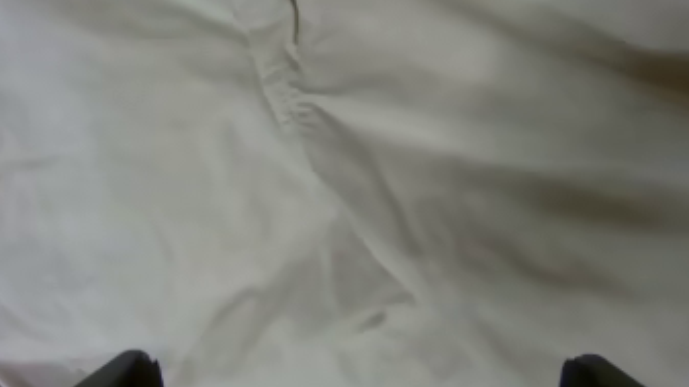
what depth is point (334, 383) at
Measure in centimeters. 31.0 cm.
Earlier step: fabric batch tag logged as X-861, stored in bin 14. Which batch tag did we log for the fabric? X-861
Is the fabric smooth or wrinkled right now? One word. Wrinkled
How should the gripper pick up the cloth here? Pinch a raised fold or the seam gently and lift slowly so the fabric doesn't slip or bunch up.
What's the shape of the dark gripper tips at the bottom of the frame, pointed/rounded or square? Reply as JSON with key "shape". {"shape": "rounded"}
